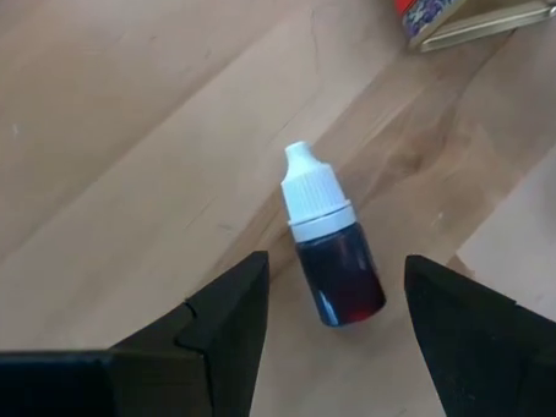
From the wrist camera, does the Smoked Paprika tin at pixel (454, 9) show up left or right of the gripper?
With the gripper as reference, the Smoked Paprika tin at pixel (454, 9) sits to the right.

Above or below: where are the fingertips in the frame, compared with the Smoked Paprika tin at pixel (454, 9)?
The fingertips appear below the Smoked Paprika tin at pixel (454, 9) in the frame.

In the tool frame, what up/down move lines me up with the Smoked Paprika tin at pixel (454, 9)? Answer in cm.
The up/down move of the end effector in its own frame that lines it up with the Smoked Paprika tin at pixel (454, 9) is 6.6 cm up.

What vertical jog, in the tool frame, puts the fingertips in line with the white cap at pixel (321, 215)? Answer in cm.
Viewed through the wrist-mounted camera, the white cap at pixel (321, 215) is displaced vertically from the gripper's boresight by 1.7 cm up.

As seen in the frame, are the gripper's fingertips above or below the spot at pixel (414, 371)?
In the frame, the gripper's fingertips are above the spot at pixel (414, 371).

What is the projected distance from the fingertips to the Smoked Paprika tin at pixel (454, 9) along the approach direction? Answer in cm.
To be level with the Smoked Paprika tin at pixel (454, 9), the gripper must still advance 0.9 cm.

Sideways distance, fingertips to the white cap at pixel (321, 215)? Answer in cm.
With respect to the gripper tips, the lateral displacement of the white cap at pixel (321, 215) is 0.5 cm left.

